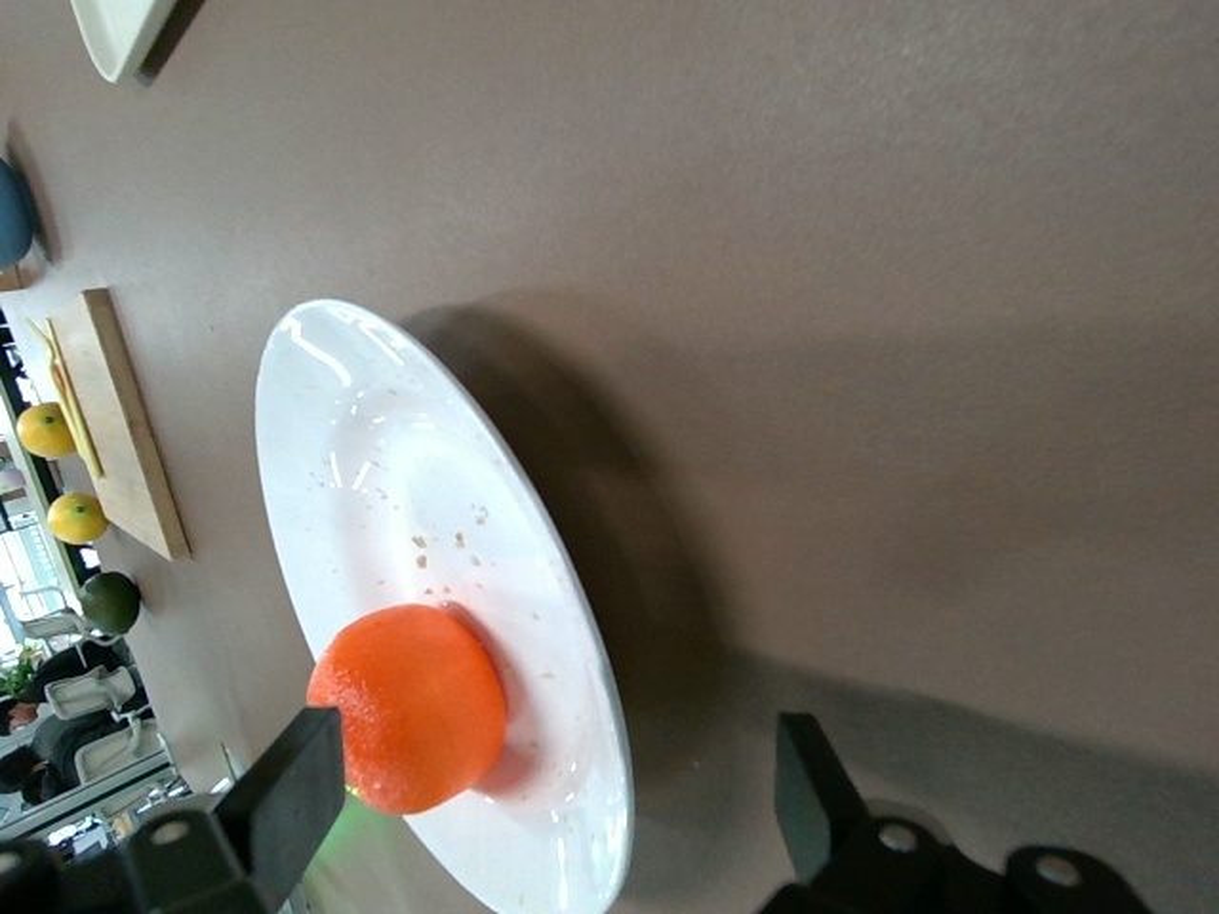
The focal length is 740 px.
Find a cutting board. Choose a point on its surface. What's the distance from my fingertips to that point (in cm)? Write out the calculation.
Where the fingertips would meet: pixel (566, 728), depth ≈ 16.4 cm
Cutting board: pixel (134, 486), depth ≈ 66.2 cm
Ahead = object depth − fingertip depth = 66.2 − 16.4 = 49.8 cm
Right of the fingertips ≈ -42.4 cm
Down from the fingertips ≈ -3.6 cm
Total distance = √(ahead² + right² + down²) = √(49.8² + (-42.4)² + (-3.6)²) = 65.5 cm
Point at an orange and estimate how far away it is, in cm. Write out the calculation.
Position in the image: (408, 676)
Edge pixels: (366, 616), (455, 795)
Apparent size = √((455 − 366)² + (795 − 616)²) = 200 px
Real size ≈ 7.0 cm
Distance from the camera = focal length × real size ÷ apparent size = 740 × 7.0 ÷ 200 = 25.9 cm
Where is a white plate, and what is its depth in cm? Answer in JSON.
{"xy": [400, 499], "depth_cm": 29.0}
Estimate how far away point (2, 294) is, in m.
1.066
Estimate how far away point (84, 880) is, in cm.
10.2
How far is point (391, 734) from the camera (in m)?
0.240
